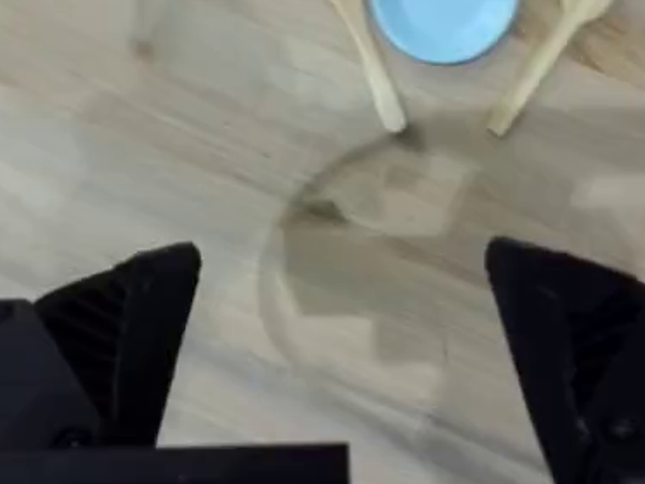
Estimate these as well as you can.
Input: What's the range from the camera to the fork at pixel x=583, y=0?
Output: 33.1 cm.
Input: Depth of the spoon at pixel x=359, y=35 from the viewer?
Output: 35.3 cm.
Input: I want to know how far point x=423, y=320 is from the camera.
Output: 37.4 cm.
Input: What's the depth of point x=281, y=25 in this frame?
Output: 35.9 cm.
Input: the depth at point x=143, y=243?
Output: 38.9 cm.
